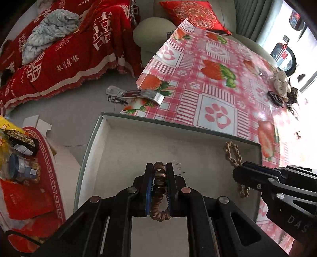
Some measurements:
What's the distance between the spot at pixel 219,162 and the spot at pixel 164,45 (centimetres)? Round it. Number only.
25
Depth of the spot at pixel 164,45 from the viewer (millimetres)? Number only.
216
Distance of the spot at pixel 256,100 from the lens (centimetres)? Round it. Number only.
20
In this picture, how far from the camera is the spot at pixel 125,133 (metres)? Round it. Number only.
0.15
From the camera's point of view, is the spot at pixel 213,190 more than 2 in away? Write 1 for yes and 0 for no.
1
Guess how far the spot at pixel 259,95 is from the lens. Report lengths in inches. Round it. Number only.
8
